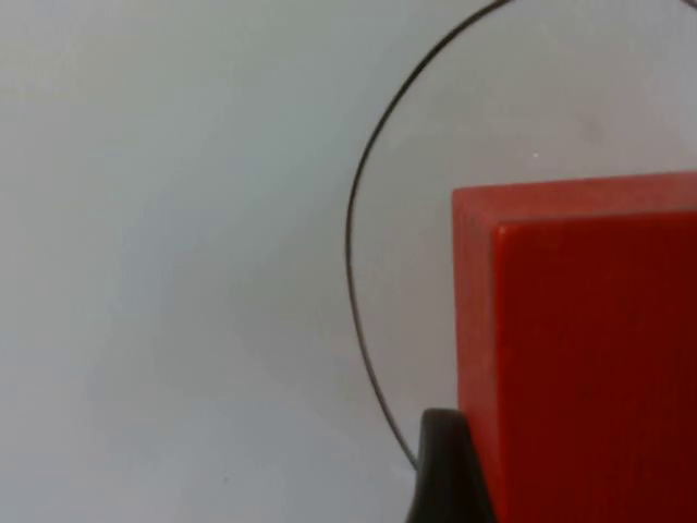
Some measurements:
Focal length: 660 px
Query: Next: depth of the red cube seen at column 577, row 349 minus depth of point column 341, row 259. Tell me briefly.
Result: Approximately -0.047 meters.
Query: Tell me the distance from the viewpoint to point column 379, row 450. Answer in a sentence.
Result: The camera is 0.133 meters from point column 379, row 450.
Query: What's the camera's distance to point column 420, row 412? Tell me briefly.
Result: Depth: 0.130 meters.
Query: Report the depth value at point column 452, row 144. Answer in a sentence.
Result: I'd estimate 0.122 meters.
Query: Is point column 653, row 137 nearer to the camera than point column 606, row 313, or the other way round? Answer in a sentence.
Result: Point column 606, row 313 is closer to the camera.
